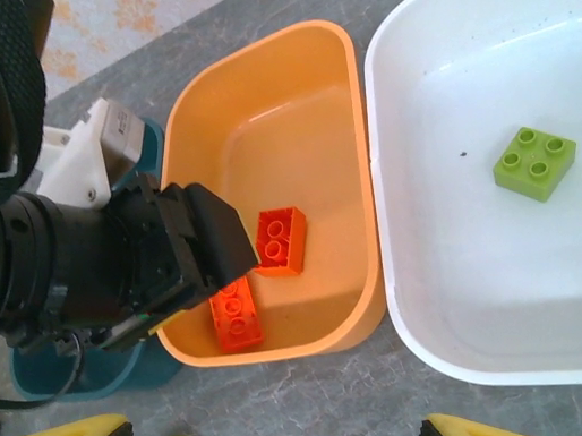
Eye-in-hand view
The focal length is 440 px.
- In a frame centered on the small orange plastic brick at column 282, row 227 with image x pointing right, is the x coordinate of the lime green brick at column 536, row 159 negative or positive?
- positive
- If your eyes travel up the frame, which of the small orange plastic brick at column 282, row 227 or the lime green brick at column 536, row 159 is the final one they meet?
- the lime green brick
- Suppose a detector swapped the horizontal pixel positions of the small orange plastic brick at column 282, row 227 and the lime green brick at column 536, row 159, with x growing rightward. Would the x-value it gives the lime green brick at column 536, row 159 be too small or too large?
- too small
- If the image is revealed gradually from the bottom up, which of the lime green brick at column 536, row 159 or the small orange plastic brick at column 282, row 227 appears first?
- the small orange plastic brick
